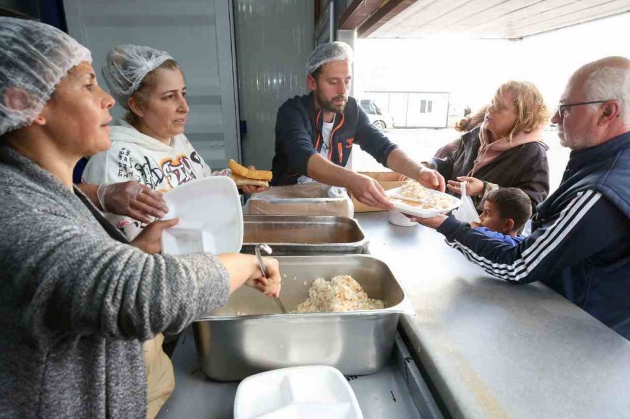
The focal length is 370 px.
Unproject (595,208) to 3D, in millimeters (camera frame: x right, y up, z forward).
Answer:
(899, 3, 1186)

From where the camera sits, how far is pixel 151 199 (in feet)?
3.89

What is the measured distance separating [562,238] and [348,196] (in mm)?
1182

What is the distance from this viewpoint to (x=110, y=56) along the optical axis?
5.28 ft

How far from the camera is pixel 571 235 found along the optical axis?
3.98 feet

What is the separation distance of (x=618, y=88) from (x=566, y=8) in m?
1.33

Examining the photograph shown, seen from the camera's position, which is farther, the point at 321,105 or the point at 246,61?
the point at 246,61

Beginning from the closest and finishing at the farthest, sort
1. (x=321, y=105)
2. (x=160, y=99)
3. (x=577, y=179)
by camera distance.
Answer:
(x=577, y=179), (x=160, y=99), (x=321, y=105)

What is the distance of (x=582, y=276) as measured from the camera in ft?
4.41

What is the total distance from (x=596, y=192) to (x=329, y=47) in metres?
1.66

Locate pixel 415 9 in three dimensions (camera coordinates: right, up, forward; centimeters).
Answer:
(65, 129, 242)

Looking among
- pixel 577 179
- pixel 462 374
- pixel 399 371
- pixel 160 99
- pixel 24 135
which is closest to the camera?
pixel 24 135

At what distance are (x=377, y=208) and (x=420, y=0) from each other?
1.22 m

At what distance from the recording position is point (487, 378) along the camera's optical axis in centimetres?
91

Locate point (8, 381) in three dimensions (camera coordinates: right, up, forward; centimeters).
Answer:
(-55, -31, 67)

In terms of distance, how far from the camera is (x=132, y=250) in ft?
2.12

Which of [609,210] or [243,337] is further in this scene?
[609,210]

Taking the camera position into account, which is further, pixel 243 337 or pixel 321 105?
pixel 321 105

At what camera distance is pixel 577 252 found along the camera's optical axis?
48.4 inches

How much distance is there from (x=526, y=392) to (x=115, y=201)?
4.31ft

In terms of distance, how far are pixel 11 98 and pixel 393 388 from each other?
1129 millimetres

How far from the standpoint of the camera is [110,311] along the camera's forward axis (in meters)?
0.58

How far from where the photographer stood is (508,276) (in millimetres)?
1362
